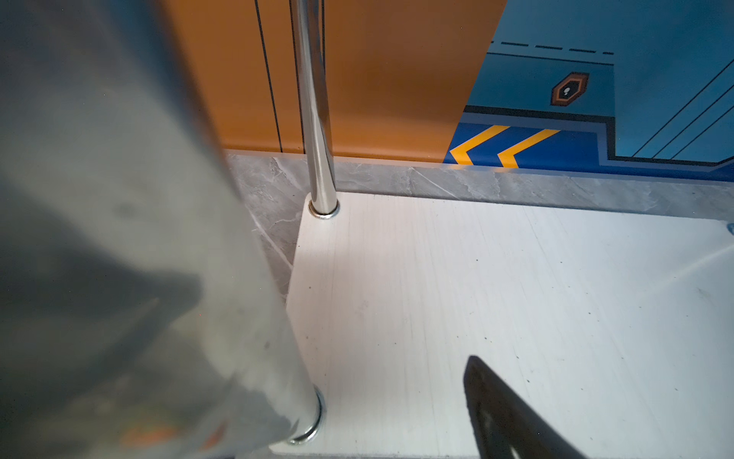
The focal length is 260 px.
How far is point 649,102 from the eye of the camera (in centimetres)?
37.2

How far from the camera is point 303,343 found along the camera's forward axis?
0.604 feet

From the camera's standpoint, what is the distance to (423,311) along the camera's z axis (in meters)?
0.205

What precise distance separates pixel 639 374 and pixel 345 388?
8.56 inches

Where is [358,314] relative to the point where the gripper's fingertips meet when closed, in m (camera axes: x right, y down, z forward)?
(0.001, 0.014, 0.105)

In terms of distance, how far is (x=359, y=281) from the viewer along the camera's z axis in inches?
8.45

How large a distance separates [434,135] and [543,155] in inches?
7.87

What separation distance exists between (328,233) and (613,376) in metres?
0.241

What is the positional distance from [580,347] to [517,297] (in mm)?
51

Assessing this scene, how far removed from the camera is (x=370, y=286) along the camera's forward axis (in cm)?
21.3

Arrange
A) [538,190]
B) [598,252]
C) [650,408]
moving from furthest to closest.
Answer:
[538,190] → [598,252] → [650,408]

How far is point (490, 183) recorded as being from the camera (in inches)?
15.63

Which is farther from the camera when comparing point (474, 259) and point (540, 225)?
point (540, 225)

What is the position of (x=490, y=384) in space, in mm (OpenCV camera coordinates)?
(40, 45, 78)

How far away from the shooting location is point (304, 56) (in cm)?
14.1

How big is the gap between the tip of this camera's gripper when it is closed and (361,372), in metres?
0.093

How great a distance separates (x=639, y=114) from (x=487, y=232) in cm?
36.2

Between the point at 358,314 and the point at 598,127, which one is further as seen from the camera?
the point at 598,127

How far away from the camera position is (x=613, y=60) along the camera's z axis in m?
0.330

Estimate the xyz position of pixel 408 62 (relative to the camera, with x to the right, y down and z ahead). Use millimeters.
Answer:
(65, -194, 329)

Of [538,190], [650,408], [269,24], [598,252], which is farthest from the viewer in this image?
[538,190]

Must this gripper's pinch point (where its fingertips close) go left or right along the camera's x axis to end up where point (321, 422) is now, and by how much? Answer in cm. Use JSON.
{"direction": "left", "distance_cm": 2.2}

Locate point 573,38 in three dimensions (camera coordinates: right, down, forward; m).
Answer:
(0.262, -0.211, 0.312)

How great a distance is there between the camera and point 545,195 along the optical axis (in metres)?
0.391

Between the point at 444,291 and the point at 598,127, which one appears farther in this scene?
the point at 598,127

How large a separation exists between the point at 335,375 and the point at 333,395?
0.43 inches

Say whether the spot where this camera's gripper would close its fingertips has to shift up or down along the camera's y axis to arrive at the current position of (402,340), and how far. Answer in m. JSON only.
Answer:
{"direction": "down", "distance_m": 0.029}
